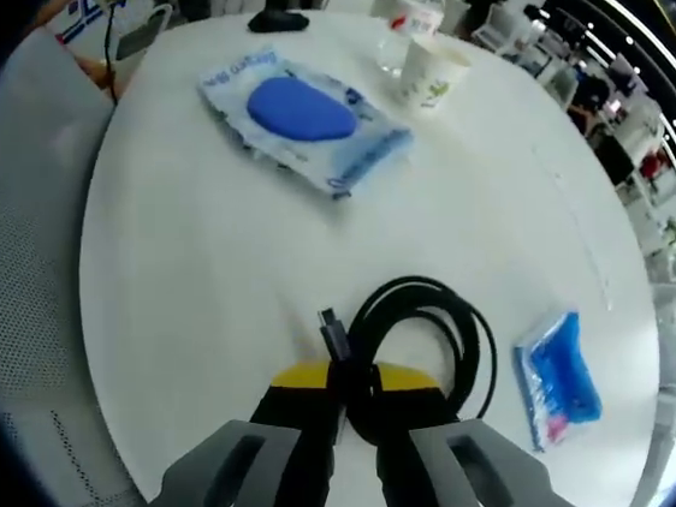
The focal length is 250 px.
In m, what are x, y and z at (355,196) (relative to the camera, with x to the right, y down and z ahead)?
(0.012, -0.041, 0.181)

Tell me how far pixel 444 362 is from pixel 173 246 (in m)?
0.19

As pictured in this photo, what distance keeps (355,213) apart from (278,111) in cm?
11.2

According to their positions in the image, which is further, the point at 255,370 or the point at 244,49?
the point at 244,49

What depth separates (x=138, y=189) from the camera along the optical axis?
0.486ft

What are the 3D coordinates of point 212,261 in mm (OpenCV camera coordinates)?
(-77, 5, 143)

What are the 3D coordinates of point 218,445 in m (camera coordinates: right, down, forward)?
(-0.033, 0.051, 0.048)

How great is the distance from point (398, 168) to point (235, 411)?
0.692 feet

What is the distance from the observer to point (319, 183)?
162 millimetres

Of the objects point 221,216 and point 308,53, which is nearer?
point 221,216

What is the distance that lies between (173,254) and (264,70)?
207 mm

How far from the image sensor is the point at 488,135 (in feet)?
0.87

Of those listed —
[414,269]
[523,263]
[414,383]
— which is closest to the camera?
[414,383]

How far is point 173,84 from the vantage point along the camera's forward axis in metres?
0.20

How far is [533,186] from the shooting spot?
0.815 ft

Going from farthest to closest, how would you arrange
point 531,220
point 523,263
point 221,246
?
point 531,220
point 523,263
point 221,246

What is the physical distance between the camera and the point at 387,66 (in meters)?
0.28

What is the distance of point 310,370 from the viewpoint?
0.09m

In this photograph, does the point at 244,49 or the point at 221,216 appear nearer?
the point at 221,216

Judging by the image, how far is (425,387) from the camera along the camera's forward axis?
8.0 cm

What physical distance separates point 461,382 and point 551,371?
0.11 m

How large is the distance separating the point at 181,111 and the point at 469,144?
12.09 inches

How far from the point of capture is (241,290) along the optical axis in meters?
0.14
